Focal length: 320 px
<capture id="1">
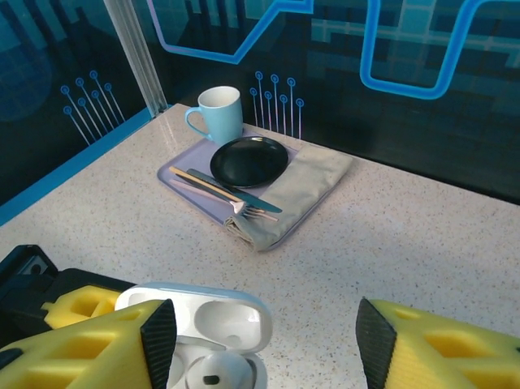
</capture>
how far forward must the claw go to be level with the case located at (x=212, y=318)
1.6 centimeters
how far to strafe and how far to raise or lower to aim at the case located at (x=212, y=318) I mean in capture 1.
left by 1.9 centimeters / down by 1.8 centimeters
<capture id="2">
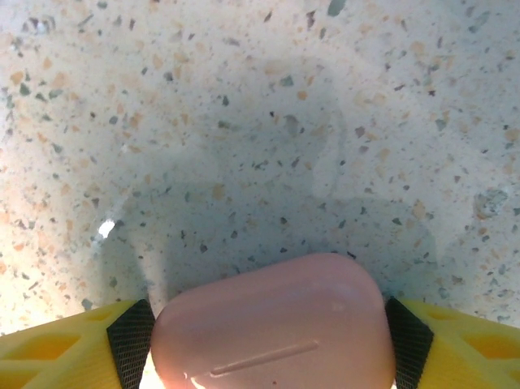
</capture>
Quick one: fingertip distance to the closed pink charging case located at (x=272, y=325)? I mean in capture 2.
2.2 centimeters
